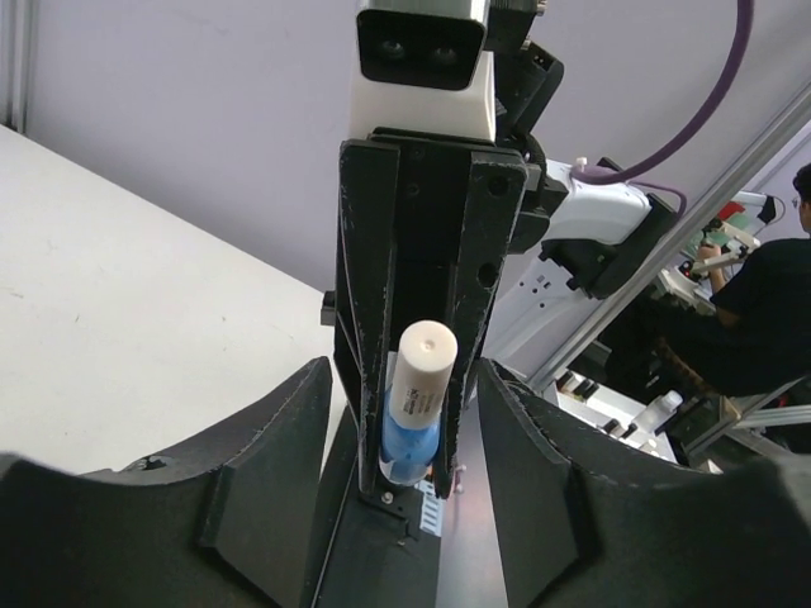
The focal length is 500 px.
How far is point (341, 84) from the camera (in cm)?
72.9
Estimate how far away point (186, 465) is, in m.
0.074
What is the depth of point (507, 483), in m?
0.103
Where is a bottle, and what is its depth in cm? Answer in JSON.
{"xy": [426, 357], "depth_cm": 13.1}
